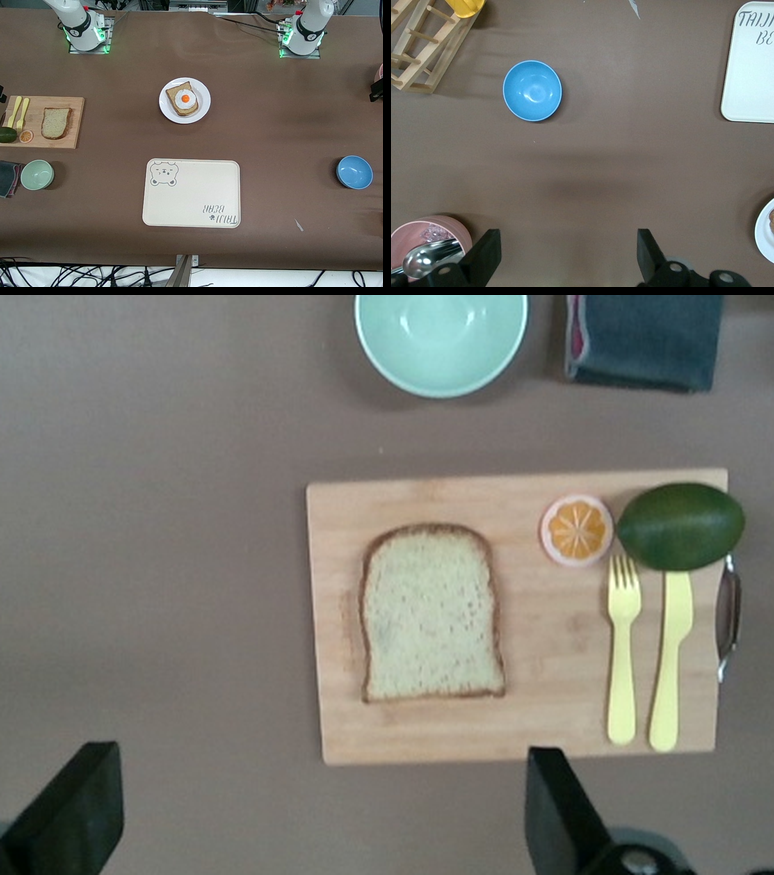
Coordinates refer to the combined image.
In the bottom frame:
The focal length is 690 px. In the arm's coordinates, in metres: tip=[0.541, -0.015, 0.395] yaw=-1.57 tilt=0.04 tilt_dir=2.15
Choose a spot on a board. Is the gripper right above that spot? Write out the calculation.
Board: pixel (337, 706)
Going straight down, the gripper lands at: (373, 521)
Offset right in the picture ≈ -0.033 m
Offset up in the picture ≈ -0.157 m
Picture right, in the arm's axes = (cos(yaw), sin(yaw)) = (cos(-1.57), sin(-1.57)) = (0.001, -1.000)
Picture up, in the arm's axes = (-sin(yaw), cos(yaw)) = (1.000, 0.001)
Move = offset right × picture right + offset up × picture up = -0.033 × (0.001, -1.000) + (-0.157) × (1.000, 0.001) = (-0.157, 0.033) m
Target = tip + move = (0.541, -0.015) + (-0.157, 0.033) = (0.384, 0.018) m
Distance to move = √((-0.157)² + 0.033²) = 0.160 m
Lined up (within 0.02 m)? 0.160 ≥ 0.02, so no
